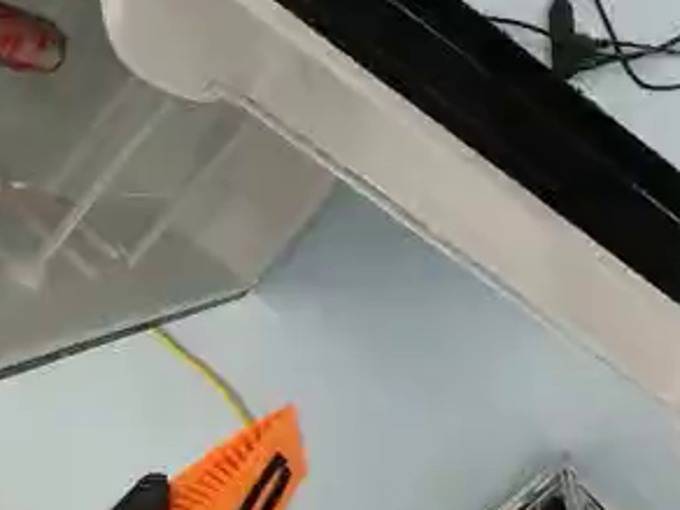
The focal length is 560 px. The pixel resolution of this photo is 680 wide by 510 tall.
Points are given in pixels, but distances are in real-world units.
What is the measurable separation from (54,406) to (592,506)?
999 millimetres

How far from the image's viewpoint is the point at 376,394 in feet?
3.42

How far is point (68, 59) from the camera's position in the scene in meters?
0.69

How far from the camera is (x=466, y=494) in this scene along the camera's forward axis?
1.01 metres

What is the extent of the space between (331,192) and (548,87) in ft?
2.76

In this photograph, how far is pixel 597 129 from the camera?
19.7 cm

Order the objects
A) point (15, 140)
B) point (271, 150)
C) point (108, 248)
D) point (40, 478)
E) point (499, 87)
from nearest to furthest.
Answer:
point (499, 87), point (15, 140), point (108, 248), point (271, 150), point (40, 478)

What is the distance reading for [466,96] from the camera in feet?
0.63

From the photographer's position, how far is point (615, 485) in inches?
36.52

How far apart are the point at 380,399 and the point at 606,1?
80.4 cm

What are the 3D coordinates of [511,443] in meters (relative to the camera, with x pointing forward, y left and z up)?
(0.982, -0.306, -0.353)

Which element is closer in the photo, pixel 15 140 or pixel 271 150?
pixel 15 140

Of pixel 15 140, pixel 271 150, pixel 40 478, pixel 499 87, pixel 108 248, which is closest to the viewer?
pixel 499 87

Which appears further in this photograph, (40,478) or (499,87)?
(40,478)

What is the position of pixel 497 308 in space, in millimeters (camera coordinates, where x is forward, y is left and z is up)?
(979, -276, -96)

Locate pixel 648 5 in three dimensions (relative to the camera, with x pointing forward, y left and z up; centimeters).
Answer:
(86.6, -50.5, 42.8)

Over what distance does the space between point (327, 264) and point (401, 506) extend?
1.577ft

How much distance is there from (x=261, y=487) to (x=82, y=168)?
0.64 metres

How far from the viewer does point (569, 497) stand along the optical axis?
30.29 inches

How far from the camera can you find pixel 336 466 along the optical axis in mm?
1077

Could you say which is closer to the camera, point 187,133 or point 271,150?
point 187,133

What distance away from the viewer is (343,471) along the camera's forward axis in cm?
107.5

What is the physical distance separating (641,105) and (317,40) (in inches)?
33.28
